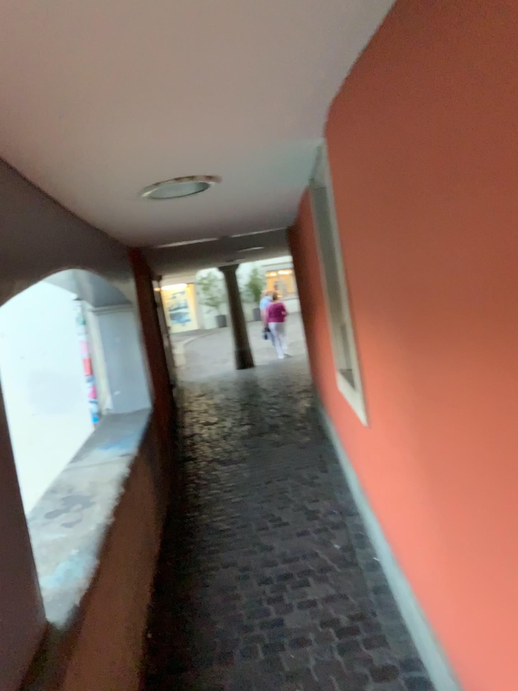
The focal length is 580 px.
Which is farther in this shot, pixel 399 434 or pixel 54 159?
pixel 54 159

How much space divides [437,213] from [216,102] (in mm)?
803

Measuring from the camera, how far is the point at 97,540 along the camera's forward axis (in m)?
2.15

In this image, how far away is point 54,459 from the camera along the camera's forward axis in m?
3.06

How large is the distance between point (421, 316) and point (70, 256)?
201 cm

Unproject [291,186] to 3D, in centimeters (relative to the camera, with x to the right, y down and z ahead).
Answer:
(19, -88, 336)

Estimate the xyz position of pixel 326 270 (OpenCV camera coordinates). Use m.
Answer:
(0.36, -0.36, 3.06)

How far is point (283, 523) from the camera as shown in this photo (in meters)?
3.45

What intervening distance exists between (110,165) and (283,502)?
2.50m

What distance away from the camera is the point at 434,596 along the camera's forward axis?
1.65m

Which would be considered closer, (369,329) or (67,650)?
(67,650)

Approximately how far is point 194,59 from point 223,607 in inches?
88.9

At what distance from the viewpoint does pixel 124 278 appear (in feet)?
14.4

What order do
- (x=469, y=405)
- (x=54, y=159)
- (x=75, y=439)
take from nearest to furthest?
(x=469, y=405)
(x=54, y=159)
(x=75, y=439)

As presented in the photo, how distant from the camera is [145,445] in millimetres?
3863

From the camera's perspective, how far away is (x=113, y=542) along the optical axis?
223 centimetres

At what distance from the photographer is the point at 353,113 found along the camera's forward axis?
5.19 ft

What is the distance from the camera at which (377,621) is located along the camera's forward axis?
2309mm

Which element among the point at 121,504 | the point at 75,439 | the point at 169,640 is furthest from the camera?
the point at 75,439

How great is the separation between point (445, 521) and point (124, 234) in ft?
10.5

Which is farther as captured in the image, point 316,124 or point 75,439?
point 75,439

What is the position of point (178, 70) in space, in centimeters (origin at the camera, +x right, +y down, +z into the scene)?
(-19, -64, 139)

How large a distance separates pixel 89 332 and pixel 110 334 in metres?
0.17
